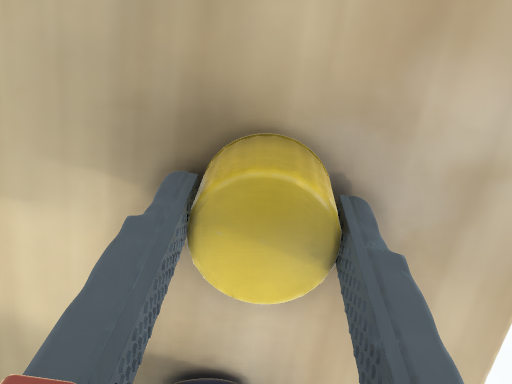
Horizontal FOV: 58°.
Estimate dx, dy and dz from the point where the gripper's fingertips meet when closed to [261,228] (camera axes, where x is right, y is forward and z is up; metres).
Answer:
(-0.002, -0.026, -0.007)

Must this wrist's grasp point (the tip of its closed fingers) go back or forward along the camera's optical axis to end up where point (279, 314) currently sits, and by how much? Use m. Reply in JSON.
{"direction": "forward", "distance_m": 0.031}

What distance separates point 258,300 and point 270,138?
0.06m

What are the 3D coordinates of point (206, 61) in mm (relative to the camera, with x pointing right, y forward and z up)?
(-17, 158, 45)

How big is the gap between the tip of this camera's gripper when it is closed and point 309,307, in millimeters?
56

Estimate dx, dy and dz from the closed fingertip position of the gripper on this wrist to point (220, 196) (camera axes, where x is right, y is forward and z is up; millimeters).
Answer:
(-14, -30, 3)

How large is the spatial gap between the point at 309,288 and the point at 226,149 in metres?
0.06

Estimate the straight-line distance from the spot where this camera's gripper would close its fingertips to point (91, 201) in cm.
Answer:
6.9

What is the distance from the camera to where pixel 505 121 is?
0.16 m

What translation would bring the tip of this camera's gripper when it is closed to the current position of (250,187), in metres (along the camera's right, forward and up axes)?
(-0.005, -0.031, 0.006)

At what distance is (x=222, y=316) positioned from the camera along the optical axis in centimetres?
20.1

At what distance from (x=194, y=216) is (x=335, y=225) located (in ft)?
0.14

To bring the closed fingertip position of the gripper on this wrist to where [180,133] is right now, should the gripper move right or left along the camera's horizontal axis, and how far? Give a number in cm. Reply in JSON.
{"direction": "left", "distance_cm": 3.1}

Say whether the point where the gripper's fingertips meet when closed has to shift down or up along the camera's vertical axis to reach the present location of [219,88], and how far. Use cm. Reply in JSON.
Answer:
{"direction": "up", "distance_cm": 4.1}

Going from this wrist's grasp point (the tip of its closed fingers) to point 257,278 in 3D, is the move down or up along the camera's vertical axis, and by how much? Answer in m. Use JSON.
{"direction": "down", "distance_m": 0.023}

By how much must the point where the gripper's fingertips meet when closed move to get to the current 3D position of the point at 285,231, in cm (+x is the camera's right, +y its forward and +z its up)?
(0.6, -2.6, -0.7)

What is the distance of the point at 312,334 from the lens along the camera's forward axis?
0.20 metres

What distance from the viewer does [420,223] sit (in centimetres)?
17.9

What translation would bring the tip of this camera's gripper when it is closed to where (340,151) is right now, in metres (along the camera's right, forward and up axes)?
(0.027, 0.000, 0.019)

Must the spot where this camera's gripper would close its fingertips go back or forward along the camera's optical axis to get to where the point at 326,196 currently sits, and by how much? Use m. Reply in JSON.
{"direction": "back", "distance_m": 0.029}
